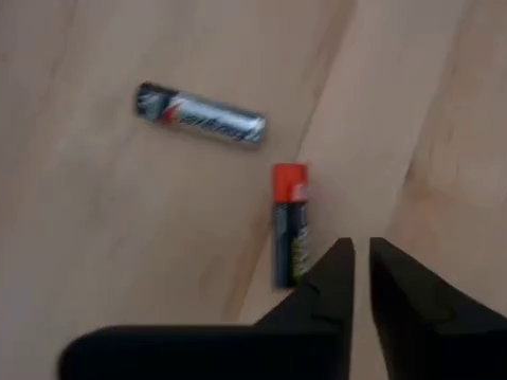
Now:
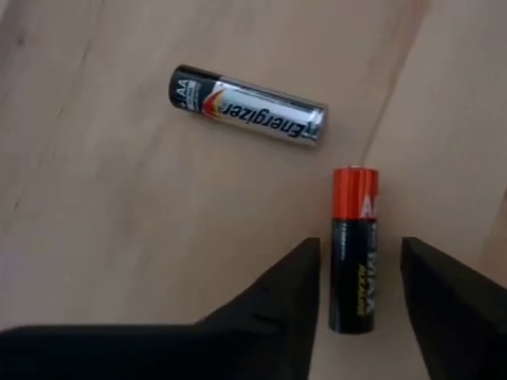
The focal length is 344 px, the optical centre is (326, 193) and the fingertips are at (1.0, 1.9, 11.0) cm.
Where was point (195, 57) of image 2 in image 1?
[157, 73]
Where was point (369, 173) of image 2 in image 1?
[300, 167]
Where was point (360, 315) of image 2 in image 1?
[295, 277]
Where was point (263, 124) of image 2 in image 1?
[214, 130]
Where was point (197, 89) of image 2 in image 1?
[158, 102]
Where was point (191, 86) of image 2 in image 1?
[153, 100]
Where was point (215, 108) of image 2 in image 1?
[173, 118]
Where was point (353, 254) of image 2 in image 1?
[289, 229]
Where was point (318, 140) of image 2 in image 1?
[258, 142]
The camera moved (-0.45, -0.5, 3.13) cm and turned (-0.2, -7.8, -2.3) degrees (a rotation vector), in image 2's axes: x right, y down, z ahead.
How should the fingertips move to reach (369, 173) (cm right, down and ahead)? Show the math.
Match in image 1: (300, 167)
Lens distortion: small
Corrected for the turn = (300, 167) rotated by (0.2, 7.8, 2.3) degrees = (348, 166)
Shift in x = 348 - 369 = -21 px
Pixels from centre = 348 - 326 = 22 px
Depth = (focal length * move right - pixels from centre * move ahead) / shift = (344 * (-0.45) - 22 * 3.13) / (-21) = (-154.8 - 68.86) / (-21) = -223.66 / (-21) = 10.7 cm
Right of the camera = (x - centre x) * depth / focal length = (369 - 326) * 10.7 / 344 = 1.3 cm
Down from the camera = (y - centre y) * depth / focal length = (173 - 193) * 10.7 / 344 = -0.6 cm
Offset = (right, down, depth) - fingertips = (1.3, -0.6, 10.7) - (1.0, 1.9, 11.0) = (0.3, -2.5, -0.3) cm
Between the fingers? no
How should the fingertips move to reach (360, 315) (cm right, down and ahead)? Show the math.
Match in image 1: (295, 277)
Lens distortion: small
Corrected for the turn = (295, 277) rotated by (0.2, 7.8, 2.3) degrees = (339, 275)
Shift in y = 275 - 315 = -40 px
Pixels from centre = 275 - 193 = 82 px
Depth = (focal length * move down - pixels from centre * move ahead) / shift = (344 * (-0.5) - 82 * 3.13) / (-40) = (-172 - 256.66) / (-40) = -428.66 / (-40) = 10.7 cm
Right of the camera = (x - centre x) * depth / focal length = (360 - 326) * 10.7 / 344 = 1.1 cm
Down from the camera = (y - centre y) * depth / focal length = (315 - 193) * 10.7 / 344 = 3.8 cm
Offset = (right, down, depth) - fingertips = (1.1, 3.8, 10.7) - (1.0, 1.9, 11.0) = (0.1, 1.9, -0.3) cm
Between the fingers? maybe
